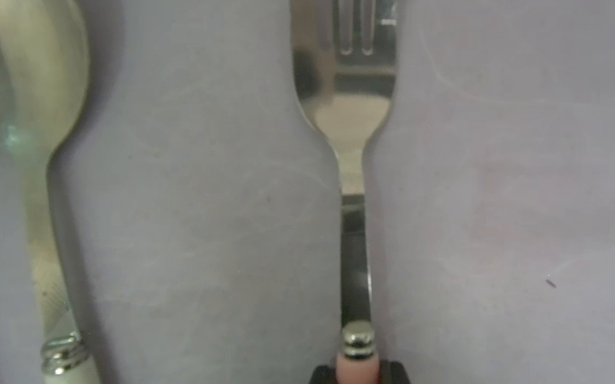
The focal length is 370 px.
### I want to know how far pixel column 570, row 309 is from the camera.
Approximately 9.0 cm

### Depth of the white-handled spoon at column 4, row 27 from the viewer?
Approximately 8.2 cm

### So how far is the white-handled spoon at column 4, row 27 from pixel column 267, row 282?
Approximately 7.4 cm

